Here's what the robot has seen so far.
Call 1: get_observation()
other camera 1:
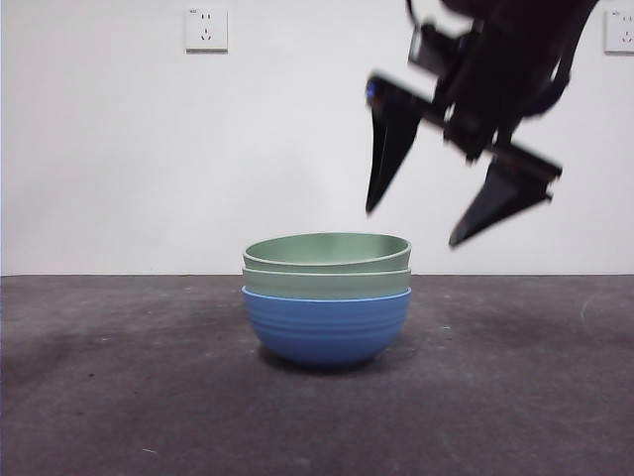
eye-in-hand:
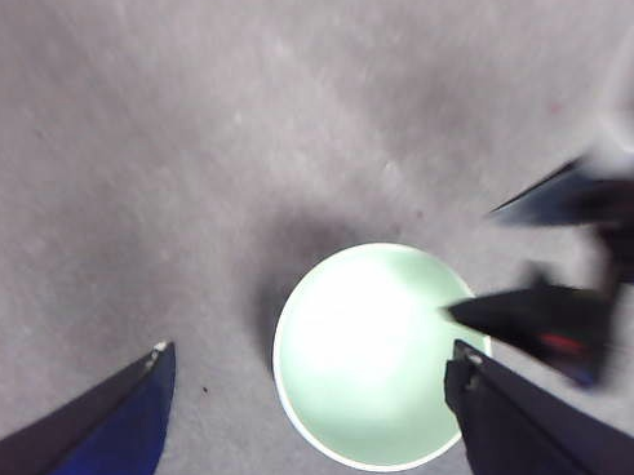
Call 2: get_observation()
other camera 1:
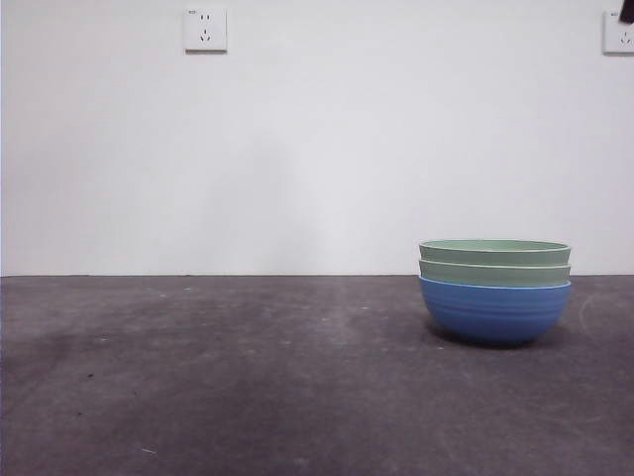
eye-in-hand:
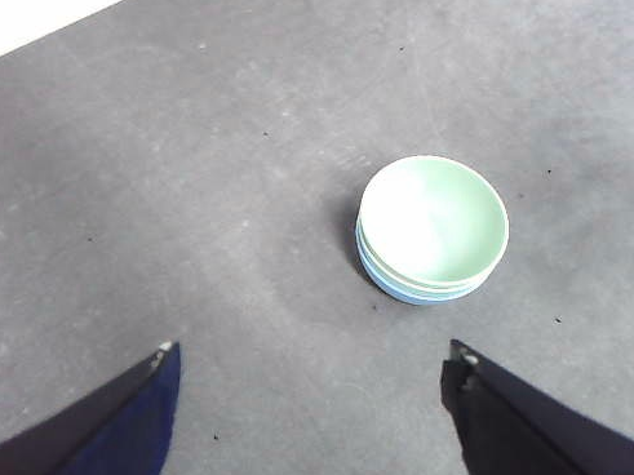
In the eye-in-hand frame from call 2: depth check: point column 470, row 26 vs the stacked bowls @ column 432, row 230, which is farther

Point column 470, row 26.

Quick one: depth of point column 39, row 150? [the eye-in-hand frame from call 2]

About 65.1 cm from the camera.

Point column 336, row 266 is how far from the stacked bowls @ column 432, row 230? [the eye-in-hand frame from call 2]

Approximately 11.6 cm.

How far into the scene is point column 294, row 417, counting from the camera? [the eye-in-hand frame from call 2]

Somewhere near 52.0 cm.

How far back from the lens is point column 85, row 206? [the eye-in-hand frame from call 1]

That's 46.0 cm.

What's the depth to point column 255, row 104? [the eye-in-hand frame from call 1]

Depth: 50.0 cm.

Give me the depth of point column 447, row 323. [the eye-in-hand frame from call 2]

57.8 cm.

